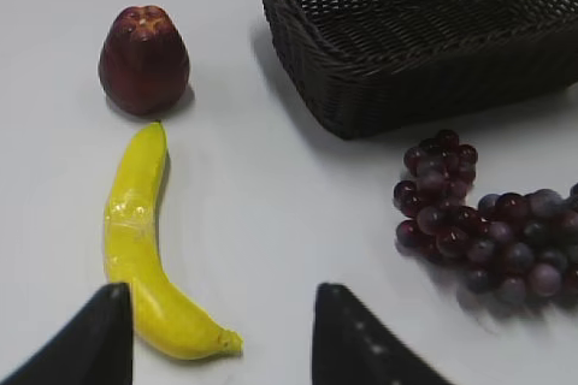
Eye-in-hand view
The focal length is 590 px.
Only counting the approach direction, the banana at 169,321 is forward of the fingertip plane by 18.4 cm.
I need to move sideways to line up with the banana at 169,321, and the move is 2.8 cm left.
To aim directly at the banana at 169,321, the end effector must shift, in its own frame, down.
